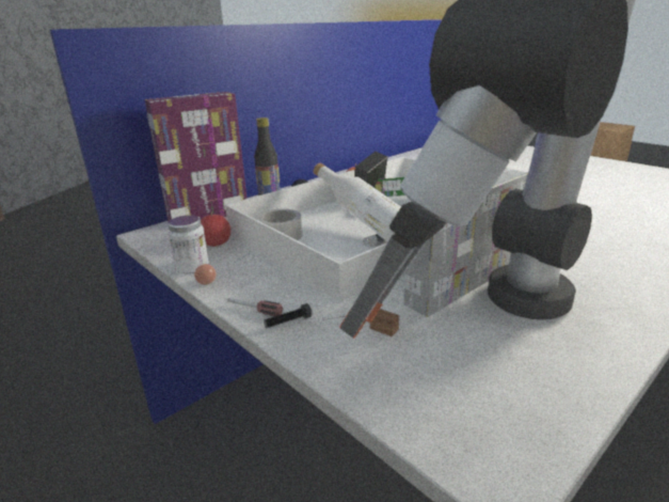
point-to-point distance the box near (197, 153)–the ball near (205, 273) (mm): 375
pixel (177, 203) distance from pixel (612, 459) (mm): 1328
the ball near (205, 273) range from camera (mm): 872
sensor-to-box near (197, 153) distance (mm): 1113
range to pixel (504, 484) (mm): 494
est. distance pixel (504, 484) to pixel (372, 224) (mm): 593
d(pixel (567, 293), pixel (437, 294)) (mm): 210
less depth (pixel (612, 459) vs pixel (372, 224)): pixel (372, 224)
